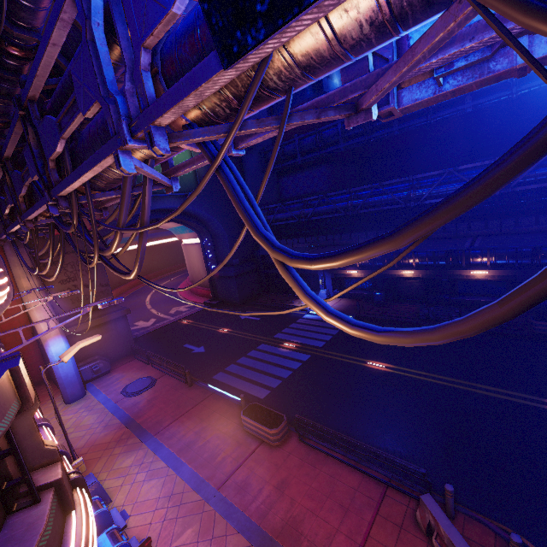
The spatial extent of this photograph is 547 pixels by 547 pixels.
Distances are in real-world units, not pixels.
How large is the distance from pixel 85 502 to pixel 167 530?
542 cm

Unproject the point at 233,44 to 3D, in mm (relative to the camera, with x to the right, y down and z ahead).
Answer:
(-328, -1891, 2254)

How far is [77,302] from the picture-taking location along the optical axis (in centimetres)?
2086

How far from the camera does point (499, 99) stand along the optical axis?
64.0 feet

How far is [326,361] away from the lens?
17594mm

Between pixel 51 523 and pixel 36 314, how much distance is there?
56.4ft

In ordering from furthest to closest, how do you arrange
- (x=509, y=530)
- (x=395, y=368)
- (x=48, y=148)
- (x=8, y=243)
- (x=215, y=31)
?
(x=8, y=243), (x=395, y=368), (x=509, y=530), (x=48, y=148), (x=215, y=31)

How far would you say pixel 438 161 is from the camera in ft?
96.5

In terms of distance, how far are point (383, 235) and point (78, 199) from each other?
24.5 ft

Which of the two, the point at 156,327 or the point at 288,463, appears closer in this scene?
the point at 288,463

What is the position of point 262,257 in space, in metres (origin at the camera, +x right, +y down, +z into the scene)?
(-1.35, -2.00, 34.56)

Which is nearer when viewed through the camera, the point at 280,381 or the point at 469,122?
the point at 280,381

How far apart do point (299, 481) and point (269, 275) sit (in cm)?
2598

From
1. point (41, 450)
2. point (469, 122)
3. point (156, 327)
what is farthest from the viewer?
point (469, 122)

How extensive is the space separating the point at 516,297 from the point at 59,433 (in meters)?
20.2

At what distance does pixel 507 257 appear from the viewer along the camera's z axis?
1931 cm

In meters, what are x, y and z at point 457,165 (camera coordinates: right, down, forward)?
(19.15, -11.24, 28.44)

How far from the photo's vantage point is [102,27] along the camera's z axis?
12.6ft

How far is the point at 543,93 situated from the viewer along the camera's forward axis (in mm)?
30719

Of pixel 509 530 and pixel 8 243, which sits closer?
pixel 509 530

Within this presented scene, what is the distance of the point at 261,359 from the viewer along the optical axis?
19.3 m

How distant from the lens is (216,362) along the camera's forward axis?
65.2 feet

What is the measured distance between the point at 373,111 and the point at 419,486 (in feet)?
34.6
